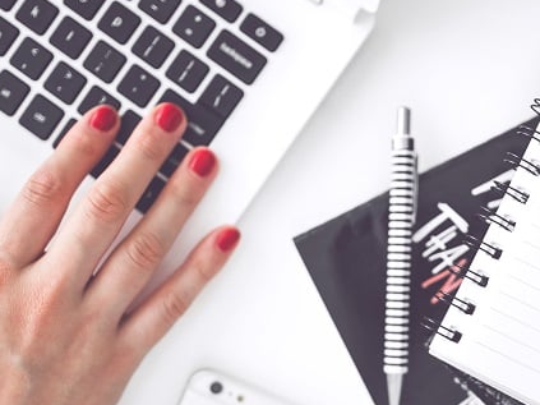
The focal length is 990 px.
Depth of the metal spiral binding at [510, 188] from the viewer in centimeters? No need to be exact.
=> 41
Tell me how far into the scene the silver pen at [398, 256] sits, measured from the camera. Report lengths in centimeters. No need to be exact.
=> 44
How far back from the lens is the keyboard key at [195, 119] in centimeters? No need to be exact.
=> 43
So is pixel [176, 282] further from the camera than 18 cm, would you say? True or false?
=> True.
